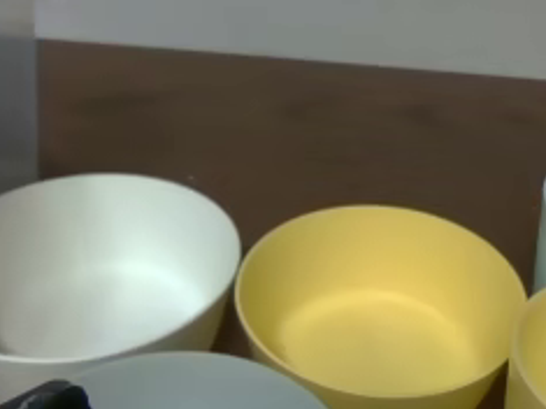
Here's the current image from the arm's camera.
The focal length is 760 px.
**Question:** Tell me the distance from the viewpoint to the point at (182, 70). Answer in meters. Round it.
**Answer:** 0.58 m

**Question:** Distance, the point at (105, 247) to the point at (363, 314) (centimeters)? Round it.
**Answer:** 12 cm

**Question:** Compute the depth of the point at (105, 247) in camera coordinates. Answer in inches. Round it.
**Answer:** 15 in

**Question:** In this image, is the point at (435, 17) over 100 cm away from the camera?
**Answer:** No

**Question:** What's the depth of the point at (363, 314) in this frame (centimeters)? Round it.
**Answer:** 36 cm

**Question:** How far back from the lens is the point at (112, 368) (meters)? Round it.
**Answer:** 0.27 m

